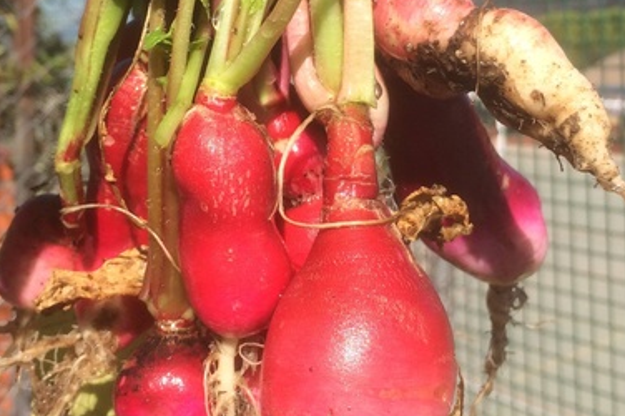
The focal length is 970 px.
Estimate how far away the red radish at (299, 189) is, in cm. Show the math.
Endpoints: (282, 110), (301, 265)
Physical size ≈ 3.6 cm
Size in pixels = √((301 - 282)² + (265 - 110)²) = 156 px
Depth = focal length × physical size / size in pixels = 970 × 3.6 / 156 = 22.4 cm
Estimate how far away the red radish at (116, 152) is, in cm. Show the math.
Endpoints: (128, 67), (119, 255)
Physical size ≈ 4.4 cm
Size in pixels = √((128 - 119)² + (255 - 67)²) = 188 px
Depth = focal length × physical size / size in pixels = 970 × 4.4 / 188 = 22.7 cm
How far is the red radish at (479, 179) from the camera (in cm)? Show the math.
Endpoints: (386, 74), (535, 272)
Physical size ≈ 6.8 cm
Size in pixels = √((535 - 386)² + (272 - 74)²) = 248 px
Depth = focal length × physical size / size in pixels = 970 × 6.8 / 248 = 26.6 cm
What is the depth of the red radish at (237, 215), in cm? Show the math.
Endpoints: (199, 92), (239, 338)
Physical size ≈ 5.3 cm
Size in pixels = √((239 - 199)² + (338 - 92)²) = 249 px
Depth = focal length × physical size / size in pixels = 970 × 5.3 / 249 = 20.6 cm
